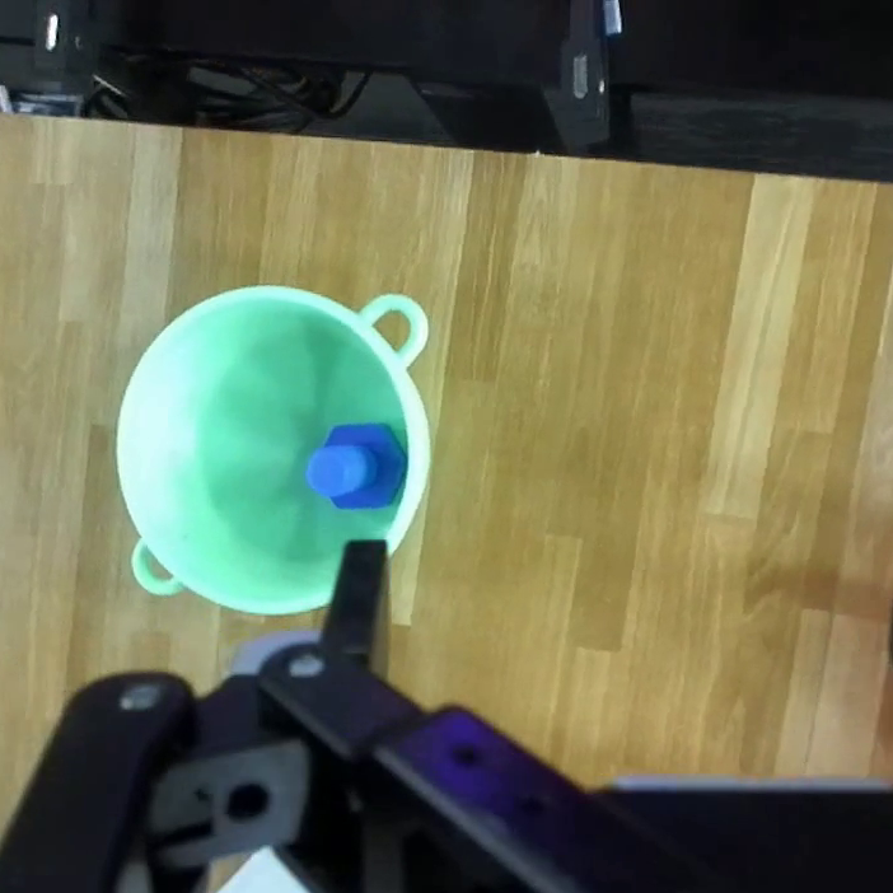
Query: Which half of the picture would contain the pale green bowl seen at 219,421, left or right, after a flip that keeps the top and bottom edges where they are?
Result: Right.
Query: Tapping the pale green bowl seen at 219,421 on its left edge sends it which way, away from the centre or toward the centre of the image?
Result: Toward the centre.
